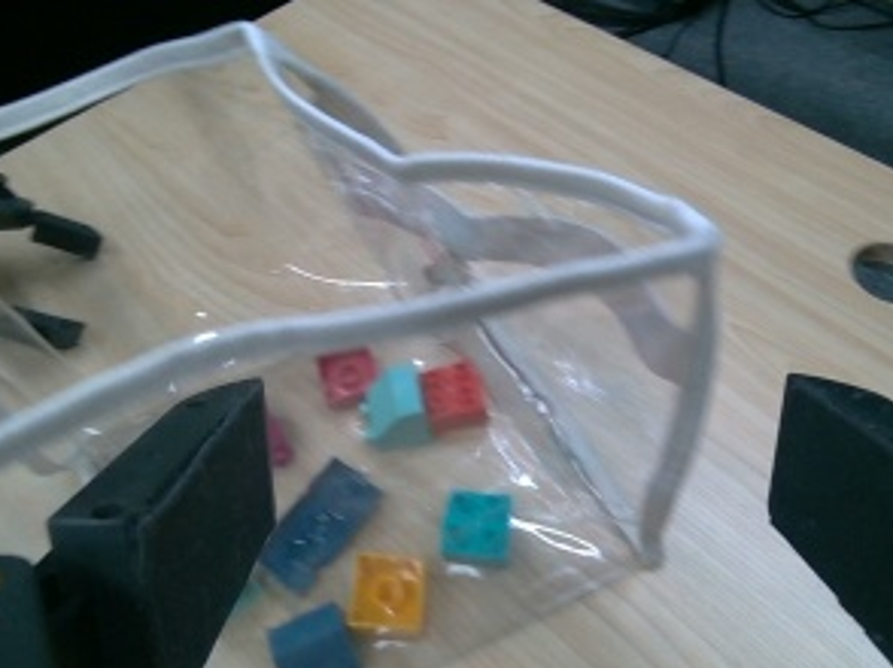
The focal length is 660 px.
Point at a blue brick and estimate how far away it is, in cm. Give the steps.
Location: (332, 511)
Opposite edges: (277, 579), (360, 474)
Size in the image = sqrt((360 - 277)^2 + (579 - 474)^2) = 134 px
Physical size: about 6.5 cm
Distance = focal length * physical size / size in the image = 660 * 6.5 / 134 = 32.0 cm
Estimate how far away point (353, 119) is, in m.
0.264
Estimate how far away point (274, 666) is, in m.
0.301
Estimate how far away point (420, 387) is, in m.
0.352
